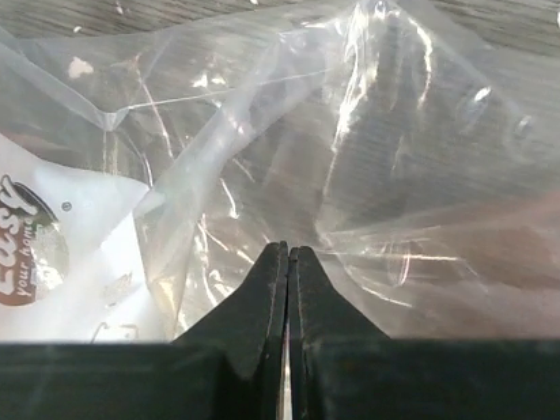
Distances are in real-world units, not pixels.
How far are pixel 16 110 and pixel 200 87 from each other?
2.80 inches

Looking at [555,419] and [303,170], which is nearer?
[555,419]

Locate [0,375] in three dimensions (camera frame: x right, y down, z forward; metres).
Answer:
(-0.018, 0.010, 0.034)

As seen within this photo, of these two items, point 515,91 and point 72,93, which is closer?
point 515,91

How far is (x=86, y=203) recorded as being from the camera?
0.173 meters

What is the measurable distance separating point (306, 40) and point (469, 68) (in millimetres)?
43

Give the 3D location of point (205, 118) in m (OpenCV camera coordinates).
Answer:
(-0.023, -0.028, 0.165)

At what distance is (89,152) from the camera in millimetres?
186

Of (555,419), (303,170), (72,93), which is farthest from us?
(72,93)

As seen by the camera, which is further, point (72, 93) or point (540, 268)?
point (72, 93)

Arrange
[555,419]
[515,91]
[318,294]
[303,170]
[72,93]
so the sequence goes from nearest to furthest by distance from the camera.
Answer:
[555,419] < [318,294] < [515,91] < [303,170] < [72,93]

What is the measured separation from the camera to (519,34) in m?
0.122

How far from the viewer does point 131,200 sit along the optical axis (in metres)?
0.183

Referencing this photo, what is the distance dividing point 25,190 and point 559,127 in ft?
0.485

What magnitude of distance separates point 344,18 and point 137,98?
0.239ft

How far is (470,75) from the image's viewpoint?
13.0cm

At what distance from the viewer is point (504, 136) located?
0.436ft

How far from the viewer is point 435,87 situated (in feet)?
0.442

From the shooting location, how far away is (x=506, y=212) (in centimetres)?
14.1

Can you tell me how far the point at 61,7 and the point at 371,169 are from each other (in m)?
0.110

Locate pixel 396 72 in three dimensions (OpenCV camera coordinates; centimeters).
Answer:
(3.0, -3.6, 13.7)

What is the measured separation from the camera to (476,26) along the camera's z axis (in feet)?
0.411

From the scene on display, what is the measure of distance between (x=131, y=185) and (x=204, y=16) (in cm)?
6.4
